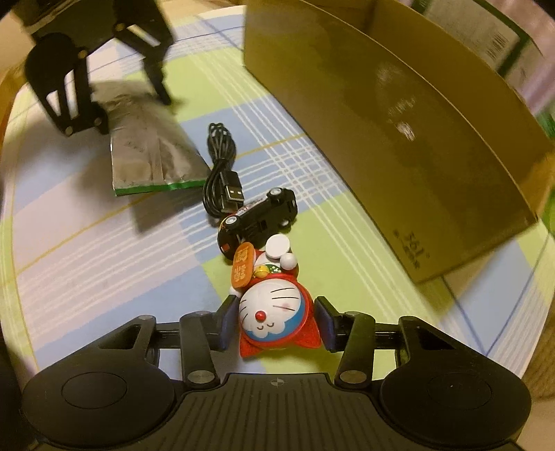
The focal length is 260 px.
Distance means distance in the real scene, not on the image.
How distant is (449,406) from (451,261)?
14.3 centimetres

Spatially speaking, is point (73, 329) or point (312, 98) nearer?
point (73, 329)

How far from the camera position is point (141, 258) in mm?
175

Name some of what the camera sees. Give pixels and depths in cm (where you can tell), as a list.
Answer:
- coiled black USB cable (222, 167)
- pouch (151, 149): 17.1 cm
- checked tablecloth (86, 260): 16.5 cm
- large cardboard box (399, 121): 14.1 cm
- toy car (260, 218): 17.8 cm

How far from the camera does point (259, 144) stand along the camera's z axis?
0.232 m

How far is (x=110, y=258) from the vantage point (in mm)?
170

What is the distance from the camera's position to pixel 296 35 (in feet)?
0.571

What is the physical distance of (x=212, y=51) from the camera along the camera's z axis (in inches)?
11.53

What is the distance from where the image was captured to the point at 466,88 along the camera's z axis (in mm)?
217

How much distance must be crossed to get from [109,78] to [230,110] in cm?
19.9

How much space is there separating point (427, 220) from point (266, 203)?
11.4cm

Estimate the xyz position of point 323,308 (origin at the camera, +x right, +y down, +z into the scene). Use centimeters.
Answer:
(2.1, 3.2, 11.3)

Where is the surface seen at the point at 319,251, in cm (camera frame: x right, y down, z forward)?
(3.4, 1.0, 19.9)

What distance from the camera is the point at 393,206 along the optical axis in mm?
185

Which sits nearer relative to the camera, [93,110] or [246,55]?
[93,110]

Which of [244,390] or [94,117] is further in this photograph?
[94,117]

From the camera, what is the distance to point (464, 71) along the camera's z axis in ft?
0.674

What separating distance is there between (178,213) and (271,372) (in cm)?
13.7
